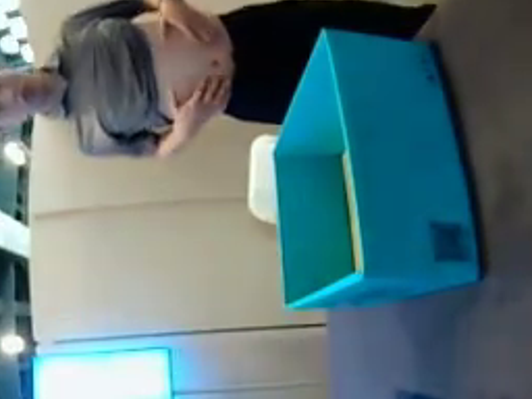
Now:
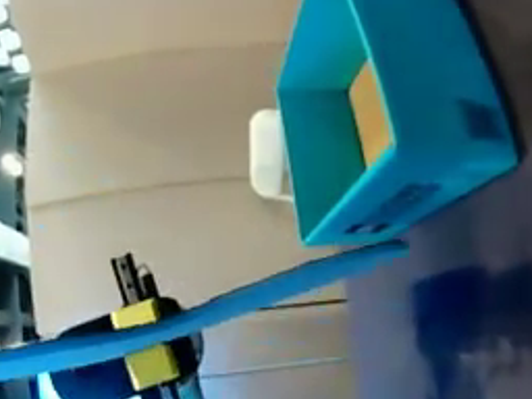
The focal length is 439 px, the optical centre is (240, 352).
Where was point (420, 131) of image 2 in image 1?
[389, 259]
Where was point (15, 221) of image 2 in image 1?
[15, 209]
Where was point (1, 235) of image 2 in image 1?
[0, 224]
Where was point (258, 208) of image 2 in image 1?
[254, 229]
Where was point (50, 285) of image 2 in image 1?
[48, 291]
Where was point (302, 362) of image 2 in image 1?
[286, 381]
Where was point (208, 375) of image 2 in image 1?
[196, 388]
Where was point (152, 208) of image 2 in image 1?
[151, 223]
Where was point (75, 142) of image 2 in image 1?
[80, 151]
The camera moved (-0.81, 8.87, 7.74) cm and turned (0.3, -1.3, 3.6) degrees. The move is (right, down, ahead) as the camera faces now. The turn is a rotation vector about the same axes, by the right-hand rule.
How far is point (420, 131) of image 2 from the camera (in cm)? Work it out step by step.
In image 1: (389, 259)
Lens distortion: too large to triangulate
Depth by eye ~ 31.1 cm
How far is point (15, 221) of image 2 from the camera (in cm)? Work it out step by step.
In image 1: (15, 209)
Lens distortion: too large to triangulate
Depth by eye ~ 551.0 cm
